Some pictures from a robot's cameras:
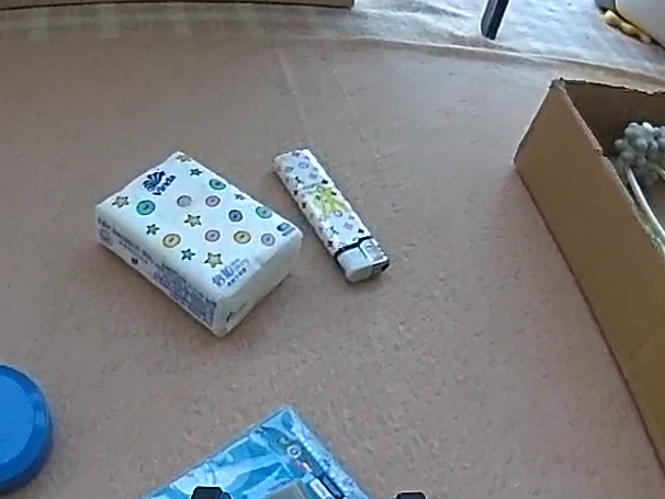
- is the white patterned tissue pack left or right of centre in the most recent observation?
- Left
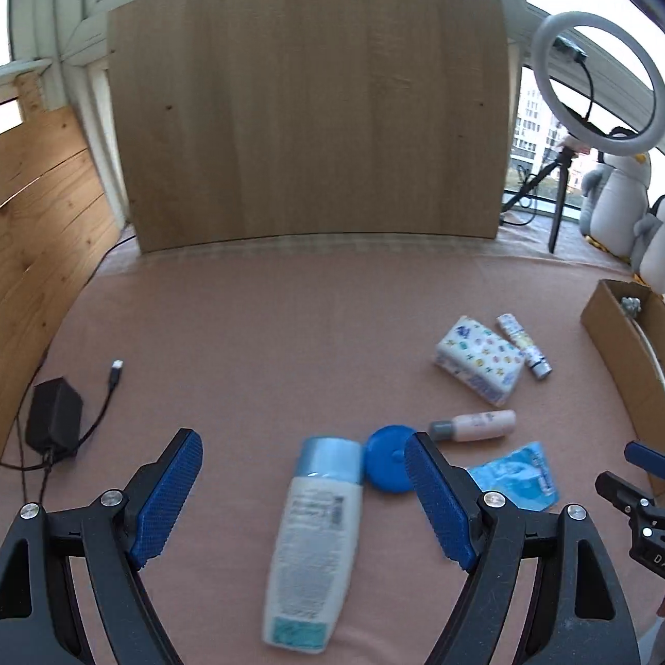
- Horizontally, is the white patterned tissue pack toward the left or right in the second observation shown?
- Right
